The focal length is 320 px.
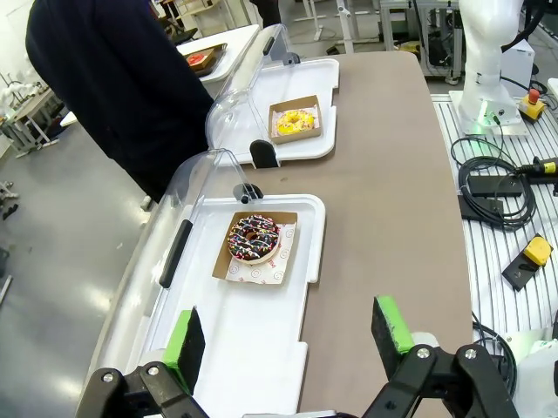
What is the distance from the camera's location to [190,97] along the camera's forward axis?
663 mm

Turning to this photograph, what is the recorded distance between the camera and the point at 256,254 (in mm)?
534

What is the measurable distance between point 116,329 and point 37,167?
4.563m

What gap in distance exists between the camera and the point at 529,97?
0.727 meters

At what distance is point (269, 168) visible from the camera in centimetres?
71.1

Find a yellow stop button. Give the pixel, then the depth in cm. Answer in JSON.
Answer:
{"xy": [534, 252], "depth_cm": 51.4}

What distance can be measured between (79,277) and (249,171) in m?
1.983

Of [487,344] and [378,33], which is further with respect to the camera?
[378,33]

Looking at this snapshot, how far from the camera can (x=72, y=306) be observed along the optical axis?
6.038ft

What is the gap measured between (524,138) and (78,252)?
110.36 inches

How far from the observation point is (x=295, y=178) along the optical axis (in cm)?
67.0

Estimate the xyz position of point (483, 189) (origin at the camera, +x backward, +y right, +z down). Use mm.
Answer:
(-671, 512, -58)

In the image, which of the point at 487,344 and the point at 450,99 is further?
the point at 450,99

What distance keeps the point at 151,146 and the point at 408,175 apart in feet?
1.928

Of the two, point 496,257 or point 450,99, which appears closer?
point 496,257

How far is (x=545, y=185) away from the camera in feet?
2.059

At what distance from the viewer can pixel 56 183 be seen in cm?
297.8

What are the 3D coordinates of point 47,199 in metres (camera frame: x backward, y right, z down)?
(-2.826, -2.549, -0.142)
